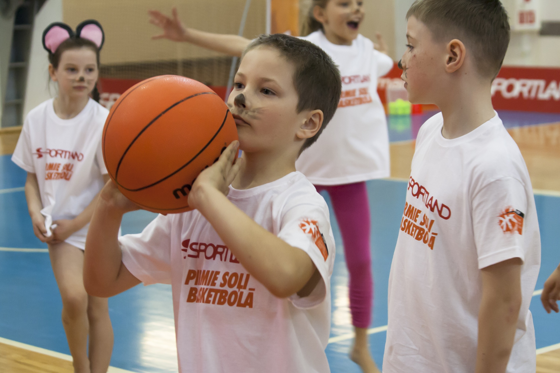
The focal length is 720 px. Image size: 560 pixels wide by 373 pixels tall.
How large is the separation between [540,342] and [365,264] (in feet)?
3.37

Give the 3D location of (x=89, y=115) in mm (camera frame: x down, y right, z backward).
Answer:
(-317, -847, -3222)

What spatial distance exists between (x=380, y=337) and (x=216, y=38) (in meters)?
1.71

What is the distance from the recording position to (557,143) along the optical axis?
31.8 ft

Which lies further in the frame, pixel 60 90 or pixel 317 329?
pixel 60 90

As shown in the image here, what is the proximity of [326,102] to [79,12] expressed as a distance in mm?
13354

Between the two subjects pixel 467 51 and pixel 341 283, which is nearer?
pixel 467 51

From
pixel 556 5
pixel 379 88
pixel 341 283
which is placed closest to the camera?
pixel 341 283

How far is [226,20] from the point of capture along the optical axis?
1438 cm

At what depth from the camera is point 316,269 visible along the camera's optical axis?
1.47 metres

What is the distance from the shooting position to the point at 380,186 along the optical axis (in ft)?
24.4

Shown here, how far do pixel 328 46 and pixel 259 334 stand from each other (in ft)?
7.47

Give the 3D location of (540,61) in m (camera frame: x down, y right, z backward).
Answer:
(-3.02, 6.28, -17.31)

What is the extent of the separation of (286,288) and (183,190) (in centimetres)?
31

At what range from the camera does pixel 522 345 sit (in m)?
1.71

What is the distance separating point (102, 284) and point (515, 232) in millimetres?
939

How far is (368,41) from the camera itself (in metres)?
3.74

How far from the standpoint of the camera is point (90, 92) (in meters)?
3.31

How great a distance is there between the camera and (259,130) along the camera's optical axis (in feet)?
5.23

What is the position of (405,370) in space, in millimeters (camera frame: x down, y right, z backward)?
(457, 310, -1794)

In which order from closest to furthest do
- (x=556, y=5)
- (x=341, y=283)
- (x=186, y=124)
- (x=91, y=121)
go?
(x=186, y=124) → (x=91, y=121) → (x=341, y=283) → (x=556, y=5)

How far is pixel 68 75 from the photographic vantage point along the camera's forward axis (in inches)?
125

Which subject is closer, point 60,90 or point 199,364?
point 199,364
